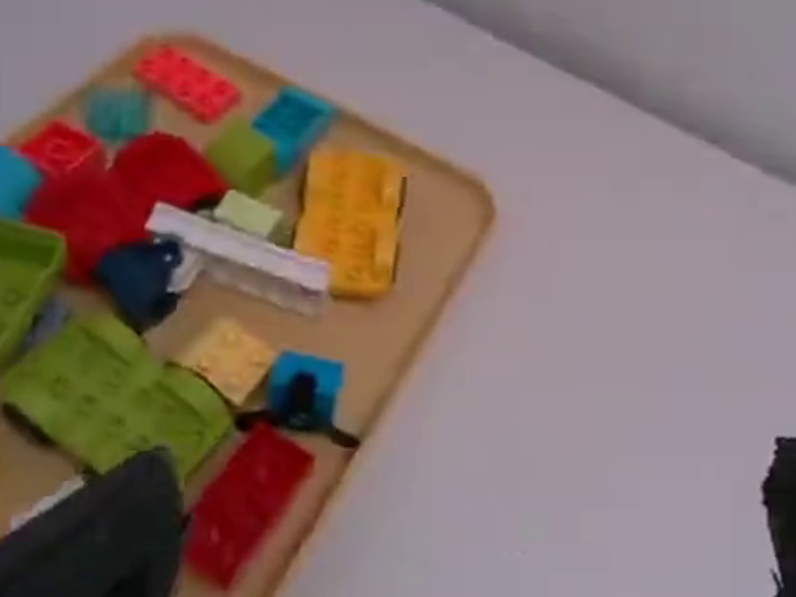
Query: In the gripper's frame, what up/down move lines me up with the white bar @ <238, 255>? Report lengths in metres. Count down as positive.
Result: 0.112
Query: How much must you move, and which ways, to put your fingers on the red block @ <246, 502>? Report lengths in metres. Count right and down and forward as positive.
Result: [-0.100, 0.182, 0.164]
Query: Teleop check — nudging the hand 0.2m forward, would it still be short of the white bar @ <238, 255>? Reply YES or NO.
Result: YES
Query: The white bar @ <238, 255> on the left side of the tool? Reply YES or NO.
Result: YES
